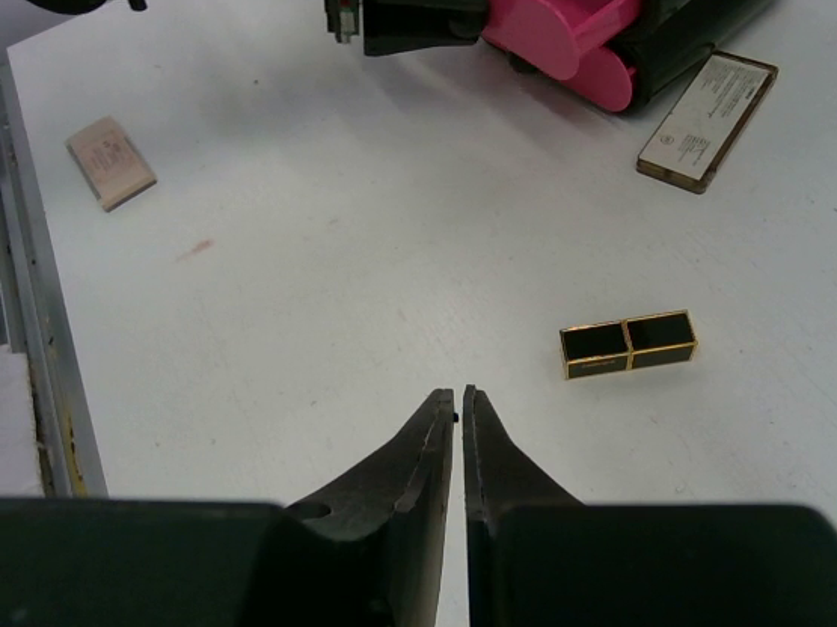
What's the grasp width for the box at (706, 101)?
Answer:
2.0 inches
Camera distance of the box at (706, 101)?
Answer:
16.9 inches
